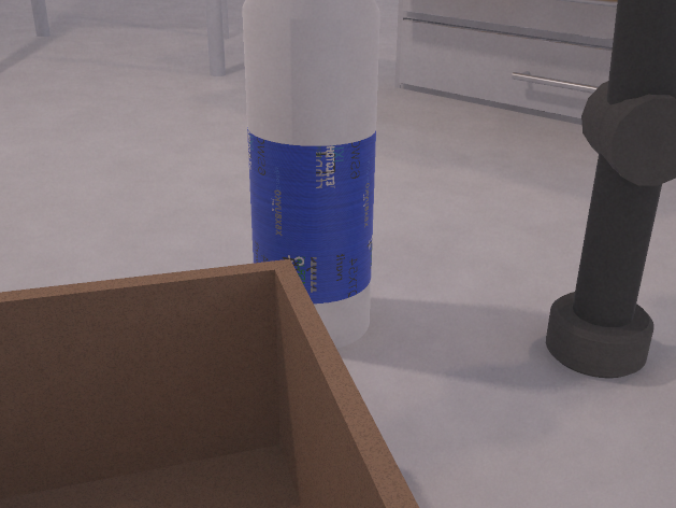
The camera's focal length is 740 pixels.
Depth to pixel (52, 335), please.

14.7 inches

Along the viewing direction, how far away is pixel (307, 405)?

13.6 inches

What distance separates pixel (218, 41) from the camera?

51.7 inches

How far does pixel (591, 250) lie from the point of view of this shot?

19.4 inches

